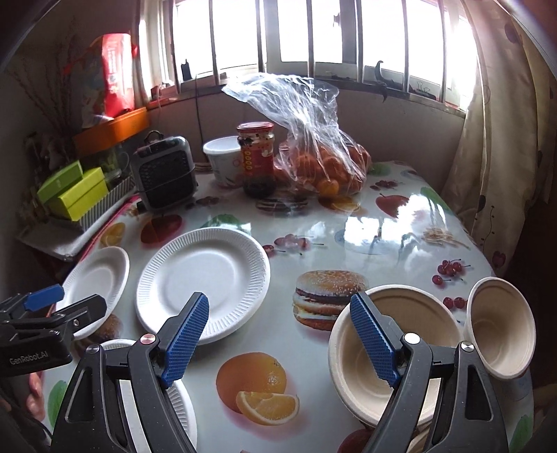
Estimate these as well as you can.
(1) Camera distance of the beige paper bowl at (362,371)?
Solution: 15.7 cm
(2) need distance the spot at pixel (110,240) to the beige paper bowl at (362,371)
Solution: 44.6 cm
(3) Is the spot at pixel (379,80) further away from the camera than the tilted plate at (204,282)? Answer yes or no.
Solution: yes
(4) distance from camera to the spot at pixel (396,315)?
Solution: 17.2 cm
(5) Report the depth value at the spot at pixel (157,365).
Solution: 6.1 cm
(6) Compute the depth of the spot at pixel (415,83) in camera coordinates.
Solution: 43.1 cm
